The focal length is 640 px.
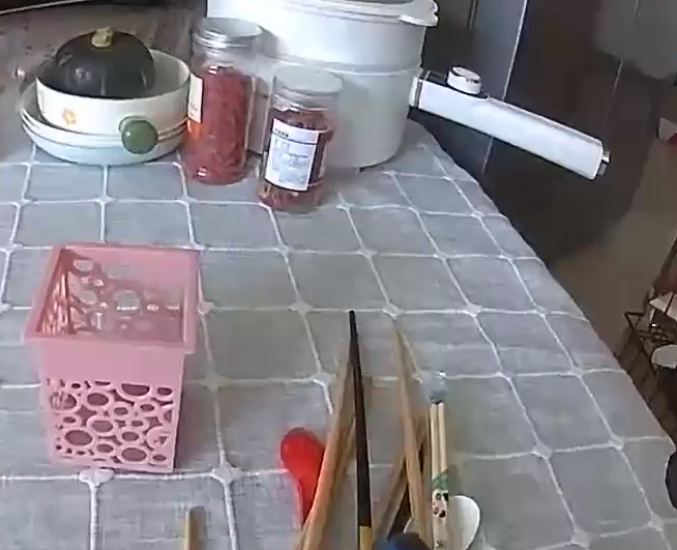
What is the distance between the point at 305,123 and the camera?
1.694 feet

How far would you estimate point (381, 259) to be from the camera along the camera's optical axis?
0.537m

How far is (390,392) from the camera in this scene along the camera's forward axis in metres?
0.415

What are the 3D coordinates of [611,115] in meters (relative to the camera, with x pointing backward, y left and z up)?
(-1.055, -0.510, 0.289)

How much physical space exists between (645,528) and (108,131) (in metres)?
0.520

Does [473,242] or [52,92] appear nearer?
[52,92]

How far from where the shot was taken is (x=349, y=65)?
554 millimetres

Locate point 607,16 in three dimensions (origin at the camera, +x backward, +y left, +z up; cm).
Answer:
(-84.9, -43.3, 38.6)

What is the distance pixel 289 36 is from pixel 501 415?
35.0 cm

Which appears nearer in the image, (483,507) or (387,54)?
(483,507)

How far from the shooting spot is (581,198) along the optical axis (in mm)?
1145

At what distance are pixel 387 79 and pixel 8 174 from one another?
0.362 m

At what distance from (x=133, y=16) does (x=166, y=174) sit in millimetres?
282

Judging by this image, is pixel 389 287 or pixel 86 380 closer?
pixel 86 380

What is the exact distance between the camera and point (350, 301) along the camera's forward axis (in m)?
0.480

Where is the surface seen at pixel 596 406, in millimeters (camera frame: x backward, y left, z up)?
(-453, -203, -88)

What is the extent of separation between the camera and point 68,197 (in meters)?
0.508

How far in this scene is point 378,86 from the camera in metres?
0.579

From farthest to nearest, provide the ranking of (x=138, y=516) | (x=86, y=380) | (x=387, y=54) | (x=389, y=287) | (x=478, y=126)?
(x=478, y=126)
(x=387, y=54)
(x=389, y=287)
(x=138, y=516)
(x=86, y=380)

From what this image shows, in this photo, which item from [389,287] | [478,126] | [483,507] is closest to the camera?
[483,507]

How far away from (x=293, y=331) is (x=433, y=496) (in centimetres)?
15.6

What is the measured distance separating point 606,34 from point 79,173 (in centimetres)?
79.7

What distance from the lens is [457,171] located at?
69.9 centimetres
